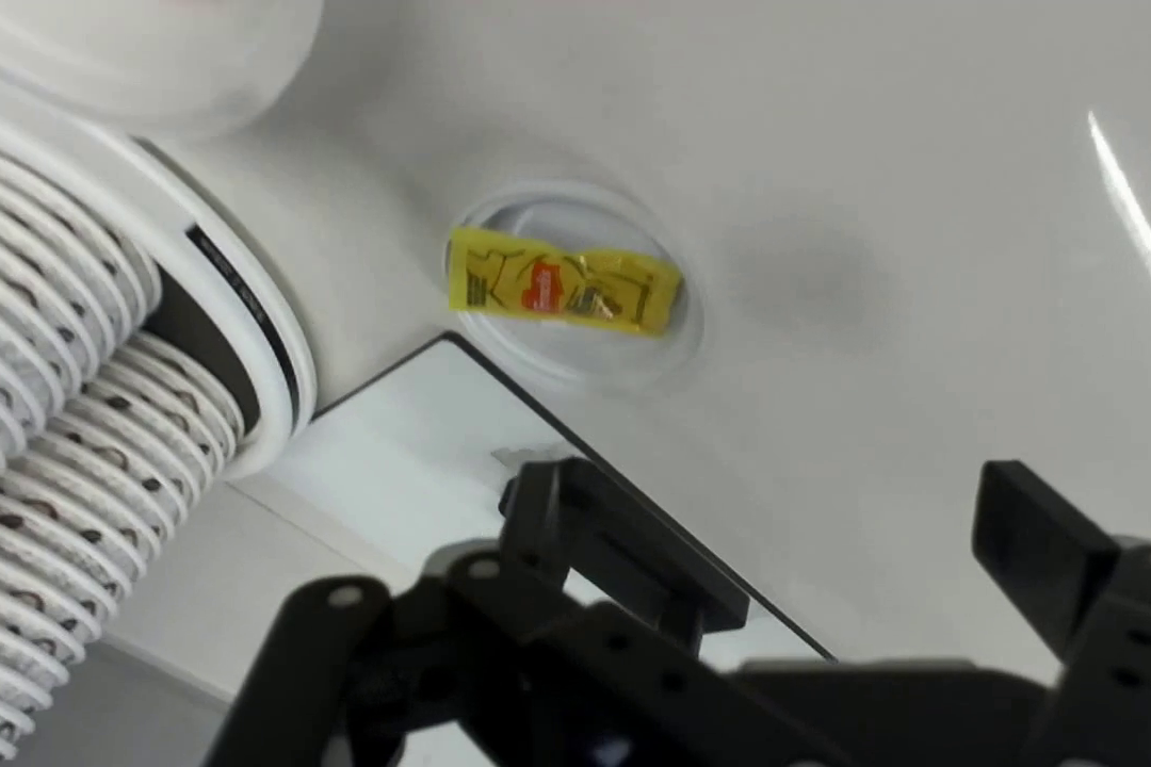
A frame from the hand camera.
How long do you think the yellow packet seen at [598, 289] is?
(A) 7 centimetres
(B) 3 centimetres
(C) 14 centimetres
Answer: A
